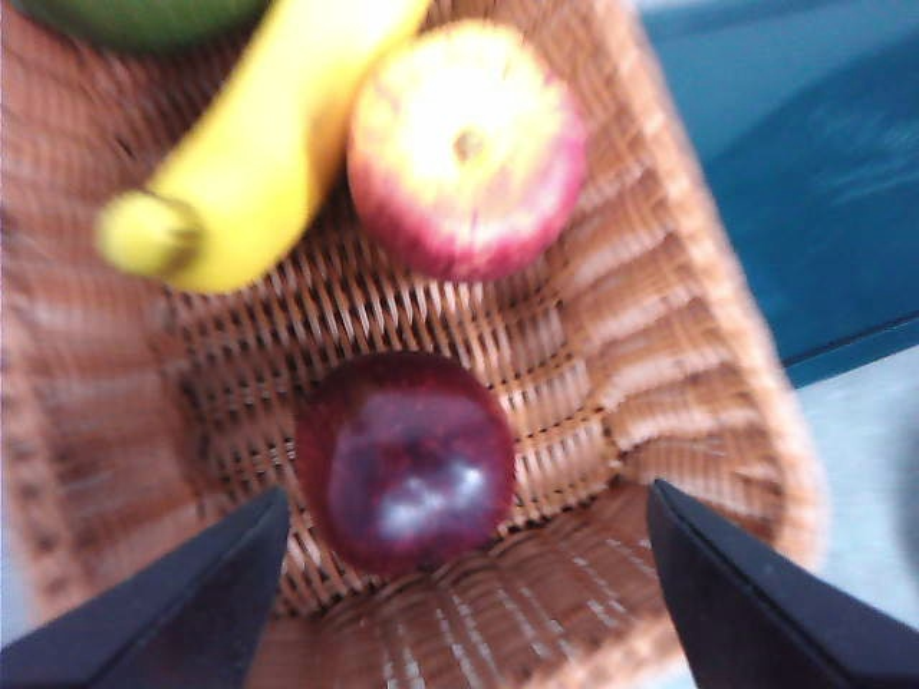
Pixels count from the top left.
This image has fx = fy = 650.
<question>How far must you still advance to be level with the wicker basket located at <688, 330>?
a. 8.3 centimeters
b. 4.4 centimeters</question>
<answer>a</answer>
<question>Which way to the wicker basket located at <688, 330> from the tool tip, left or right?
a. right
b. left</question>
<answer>a</answer>
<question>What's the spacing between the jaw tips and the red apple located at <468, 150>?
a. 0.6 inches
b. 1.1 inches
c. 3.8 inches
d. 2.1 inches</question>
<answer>c</answer>
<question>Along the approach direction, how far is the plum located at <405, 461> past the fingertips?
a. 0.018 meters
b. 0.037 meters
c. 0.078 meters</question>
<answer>b</answer>
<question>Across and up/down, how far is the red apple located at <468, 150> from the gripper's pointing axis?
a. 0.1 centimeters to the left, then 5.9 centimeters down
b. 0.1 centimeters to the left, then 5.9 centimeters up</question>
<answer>b</answer>
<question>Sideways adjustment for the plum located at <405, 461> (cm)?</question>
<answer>1.7 centimeters to the left</answer>
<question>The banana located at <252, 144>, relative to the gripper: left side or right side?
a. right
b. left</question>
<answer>b</answer>
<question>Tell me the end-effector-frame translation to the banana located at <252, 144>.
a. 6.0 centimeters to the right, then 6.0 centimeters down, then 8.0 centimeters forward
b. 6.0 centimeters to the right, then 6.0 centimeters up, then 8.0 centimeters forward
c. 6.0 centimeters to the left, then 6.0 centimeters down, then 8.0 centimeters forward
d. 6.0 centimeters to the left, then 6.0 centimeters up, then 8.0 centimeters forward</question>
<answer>d</answer>
